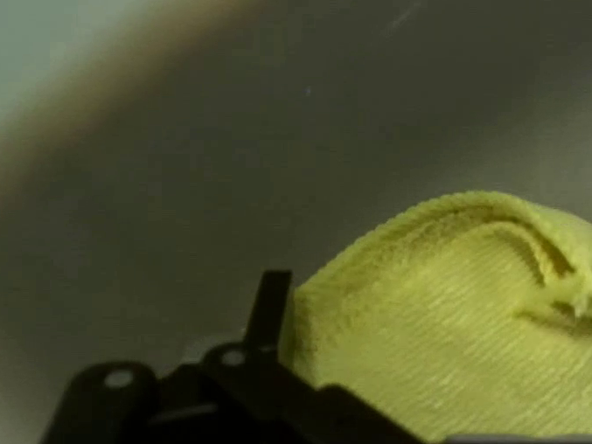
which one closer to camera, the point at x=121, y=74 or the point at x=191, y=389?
The point at x=191, y=389, it seems.

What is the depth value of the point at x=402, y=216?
Maybe 161 millimetres.

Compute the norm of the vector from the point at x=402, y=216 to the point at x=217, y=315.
About 58 millimetres apart.

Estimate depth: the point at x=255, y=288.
I'd estimate 175 millimetres.

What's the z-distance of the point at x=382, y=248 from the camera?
Depth: 161 millimetres.

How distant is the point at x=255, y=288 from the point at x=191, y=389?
It's about 60 millimetres.

